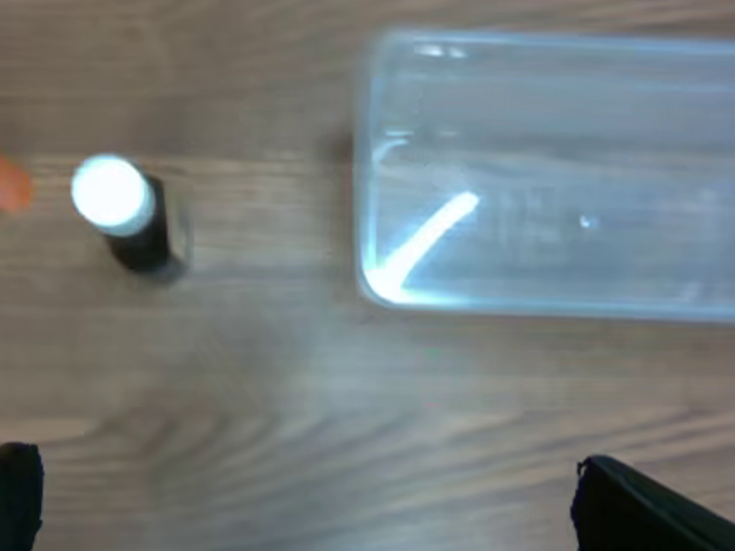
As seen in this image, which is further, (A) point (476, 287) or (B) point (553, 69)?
(A) point (476, 287)

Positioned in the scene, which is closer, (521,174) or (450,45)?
(450,45)

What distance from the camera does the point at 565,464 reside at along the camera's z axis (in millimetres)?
349

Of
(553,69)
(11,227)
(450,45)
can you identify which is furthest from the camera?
(11,227)

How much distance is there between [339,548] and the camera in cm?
32.3

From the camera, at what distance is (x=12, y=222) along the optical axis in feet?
1.05

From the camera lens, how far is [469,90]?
1.040 feet

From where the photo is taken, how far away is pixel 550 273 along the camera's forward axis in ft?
1.20

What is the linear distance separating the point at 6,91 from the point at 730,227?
475mm

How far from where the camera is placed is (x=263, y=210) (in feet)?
1.13

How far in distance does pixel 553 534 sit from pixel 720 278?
193 millimetres

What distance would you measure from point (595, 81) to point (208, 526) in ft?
1.08

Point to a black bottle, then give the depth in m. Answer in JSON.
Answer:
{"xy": [136, 225], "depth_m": 0.239}

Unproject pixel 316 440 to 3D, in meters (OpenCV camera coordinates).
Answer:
(-0.031, 0.098, 0.329)

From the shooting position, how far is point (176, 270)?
331 mm

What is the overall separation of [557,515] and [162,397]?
24.5cm

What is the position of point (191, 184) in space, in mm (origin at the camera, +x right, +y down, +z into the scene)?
(-111, -57, 340)

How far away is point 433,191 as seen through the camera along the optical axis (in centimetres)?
36.1
